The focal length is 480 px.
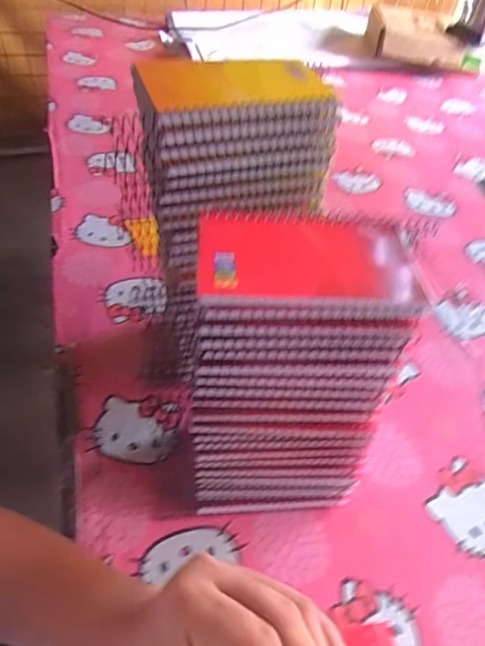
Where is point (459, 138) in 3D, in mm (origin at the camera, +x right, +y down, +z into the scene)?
(434, -368, 970)

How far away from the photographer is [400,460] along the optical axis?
1.523 feet

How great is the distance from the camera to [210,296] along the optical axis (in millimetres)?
261

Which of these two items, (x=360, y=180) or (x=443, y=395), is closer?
(x=443, y=395)

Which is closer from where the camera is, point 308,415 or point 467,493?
point 308,415

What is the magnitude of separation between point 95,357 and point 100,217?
10.29 inches

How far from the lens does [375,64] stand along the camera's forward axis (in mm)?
1155

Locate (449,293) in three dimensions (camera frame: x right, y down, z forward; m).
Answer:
(0.274, -0.039, 0.641)

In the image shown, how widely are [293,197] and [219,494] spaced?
0.246 metres

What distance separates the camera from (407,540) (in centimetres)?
41.5

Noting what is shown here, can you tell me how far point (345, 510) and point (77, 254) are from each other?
1.482ft

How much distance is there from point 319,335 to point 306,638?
0.150m

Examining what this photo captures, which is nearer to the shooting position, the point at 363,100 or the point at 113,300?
the point at 113,300

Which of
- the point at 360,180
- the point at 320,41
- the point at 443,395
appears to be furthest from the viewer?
the point at 320,41

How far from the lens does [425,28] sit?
3.907 ft

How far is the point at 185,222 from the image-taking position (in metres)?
0.364

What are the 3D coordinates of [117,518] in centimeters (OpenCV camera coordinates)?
(-10.4, 16.3, 40.1)

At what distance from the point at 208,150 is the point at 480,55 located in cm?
115.6

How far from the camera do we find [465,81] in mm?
1159

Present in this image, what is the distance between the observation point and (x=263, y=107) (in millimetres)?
318

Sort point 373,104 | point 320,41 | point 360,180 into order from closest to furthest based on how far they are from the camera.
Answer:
point 360,180 → point 373,104 → point 320,41

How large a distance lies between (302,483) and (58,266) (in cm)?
40.9

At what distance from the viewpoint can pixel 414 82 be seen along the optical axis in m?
1.131
